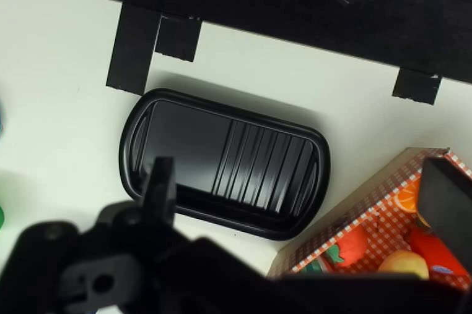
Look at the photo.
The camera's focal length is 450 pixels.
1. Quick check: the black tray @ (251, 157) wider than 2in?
Yes.
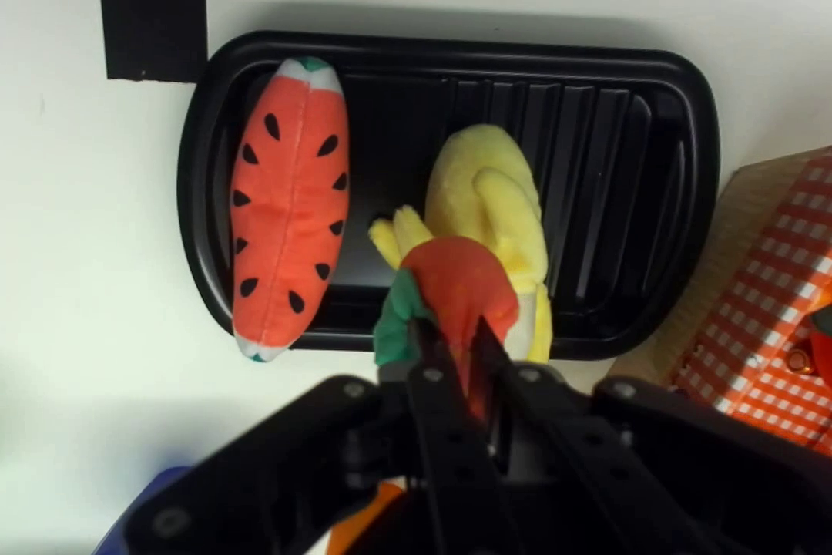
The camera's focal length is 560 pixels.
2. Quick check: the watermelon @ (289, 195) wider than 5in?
No.
